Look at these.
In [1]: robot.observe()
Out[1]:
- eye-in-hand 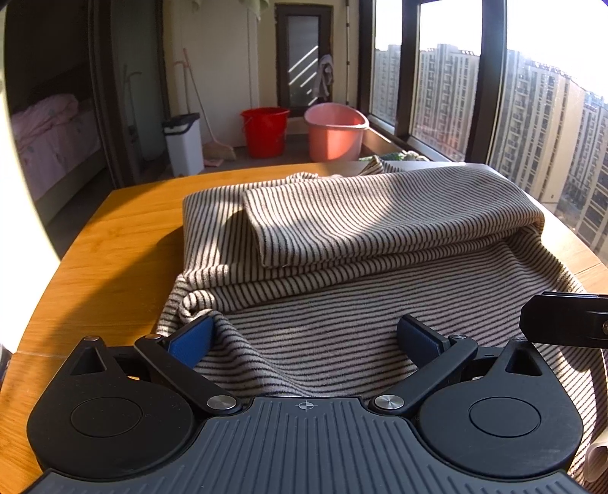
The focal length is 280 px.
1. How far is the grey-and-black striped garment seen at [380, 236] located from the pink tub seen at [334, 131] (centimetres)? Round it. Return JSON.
{"estimate_cm": 161}
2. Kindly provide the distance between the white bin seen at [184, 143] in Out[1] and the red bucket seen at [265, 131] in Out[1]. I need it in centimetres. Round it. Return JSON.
{"estimate_cm": 56}
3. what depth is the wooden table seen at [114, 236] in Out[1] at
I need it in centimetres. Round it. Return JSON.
{"estimate_cm": 25}
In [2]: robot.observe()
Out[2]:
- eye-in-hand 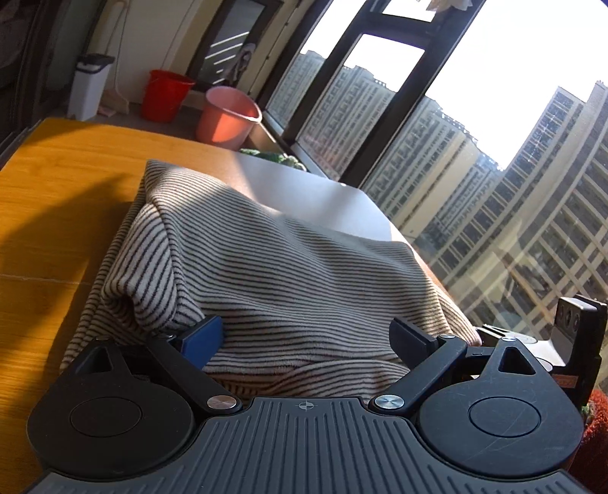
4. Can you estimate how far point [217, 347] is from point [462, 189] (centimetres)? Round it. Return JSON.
{"estimate_cm": 109}
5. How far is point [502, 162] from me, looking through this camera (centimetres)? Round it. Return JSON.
{"estimate_cm": 82}
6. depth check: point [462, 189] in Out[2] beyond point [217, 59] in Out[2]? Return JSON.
{"estimate": false}
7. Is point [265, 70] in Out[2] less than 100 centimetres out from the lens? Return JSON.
{"estimate": false}
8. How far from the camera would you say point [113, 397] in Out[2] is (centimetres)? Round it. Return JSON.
{"estimate_cm": 5}
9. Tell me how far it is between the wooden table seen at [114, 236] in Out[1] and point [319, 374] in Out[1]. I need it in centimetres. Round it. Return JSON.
{"estimate_cm": 25}
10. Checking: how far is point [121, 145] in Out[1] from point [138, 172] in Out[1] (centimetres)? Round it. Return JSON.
{"estimate_cm": 24}
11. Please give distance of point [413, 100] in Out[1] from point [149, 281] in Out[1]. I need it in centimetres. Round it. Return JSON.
{"estimate_cm": 173}
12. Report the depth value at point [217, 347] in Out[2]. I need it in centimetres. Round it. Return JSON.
{"estimate_cm": 12}
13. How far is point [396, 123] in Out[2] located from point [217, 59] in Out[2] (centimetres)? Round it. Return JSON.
{"estimate_cm": 159}
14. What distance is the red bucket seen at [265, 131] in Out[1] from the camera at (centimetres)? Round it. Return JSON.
{"estimate_cm": 181}
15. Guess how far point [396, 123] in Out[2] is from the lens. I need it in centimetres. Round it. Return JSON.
{"estimate_cm": 112}
